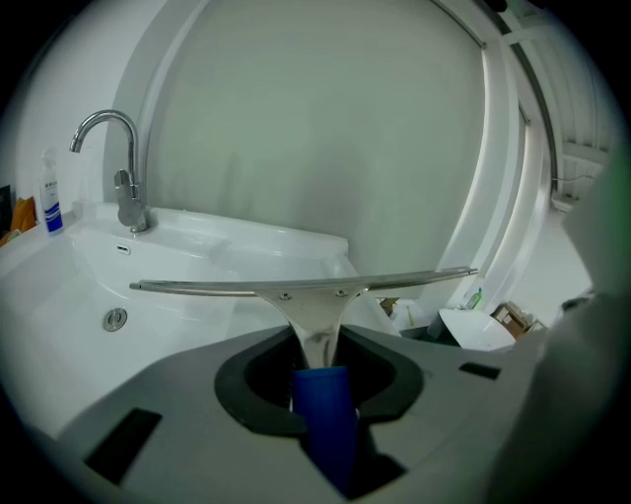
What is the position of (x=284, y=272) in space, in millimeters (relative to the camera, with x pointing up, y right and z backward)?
(-42, -63, -298)

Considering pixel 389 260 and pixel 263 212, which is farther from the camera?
pixel 389 260

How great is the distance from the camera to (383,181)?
529mm

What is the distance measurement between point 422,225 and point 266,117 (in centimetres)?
80.9

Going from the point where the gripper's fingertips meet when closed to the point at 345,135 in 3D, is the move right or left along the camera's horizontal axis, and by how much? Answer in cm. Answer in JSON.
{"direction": "right", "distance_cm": 9.7}

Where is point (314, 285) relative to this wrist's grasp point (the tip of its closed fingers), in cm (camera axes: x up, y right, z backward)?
(2.5, -0.9, -1.2)

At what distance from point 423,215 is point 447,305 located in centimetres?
60.3

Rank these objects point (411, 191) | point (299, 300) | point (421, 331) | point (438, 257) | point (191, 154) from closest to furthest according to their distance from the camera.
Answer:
point (299, 300)
point (191, 154)
point (411, 191)
point (421, 331)
point (438, 257)

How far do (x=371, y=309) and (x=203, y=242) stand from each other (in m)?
0.35

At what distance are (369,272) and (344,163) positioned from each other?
19.86 inches

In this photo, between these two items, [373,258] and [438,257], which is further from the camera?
[438,257]

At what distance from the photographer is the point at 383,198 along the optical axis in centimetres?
55.9

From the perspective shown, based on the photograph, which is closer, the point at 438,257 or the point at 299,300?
the point at 299,300

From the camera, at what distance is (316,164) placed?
0.47 m

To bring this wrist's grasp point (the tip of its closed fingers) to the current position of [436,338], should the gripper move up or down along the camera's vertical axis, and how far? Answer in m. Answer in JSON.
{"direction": "down", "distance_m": 0.341}

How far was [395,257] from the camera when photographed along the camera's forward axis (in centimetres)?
70.4

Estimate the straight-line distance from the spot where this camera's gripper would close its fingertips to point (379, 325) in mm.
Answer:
126

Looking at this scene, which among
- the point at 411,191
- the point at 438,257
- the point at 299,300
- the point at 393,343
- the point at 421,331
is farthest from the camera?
the point at 438,257

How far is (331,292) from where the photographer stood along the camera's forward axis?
4.49 inches

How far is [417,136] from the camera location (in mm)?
458

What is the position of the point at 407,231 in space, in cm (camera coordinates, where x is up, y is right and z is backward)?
(9.7, 44.5, -65.0)

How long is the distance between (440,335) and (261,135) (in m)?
1.04

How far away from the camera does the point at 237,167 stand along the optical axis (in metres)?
0.43

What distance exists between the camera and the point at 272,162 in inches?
17.46

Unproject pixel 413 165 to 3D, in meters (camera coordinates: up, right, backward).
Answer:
(0.366, 0.416, -0.514)

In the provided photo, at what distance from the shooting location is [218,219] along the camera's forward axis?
0.31 metres

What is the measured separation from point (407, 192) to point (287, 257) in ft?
1.91
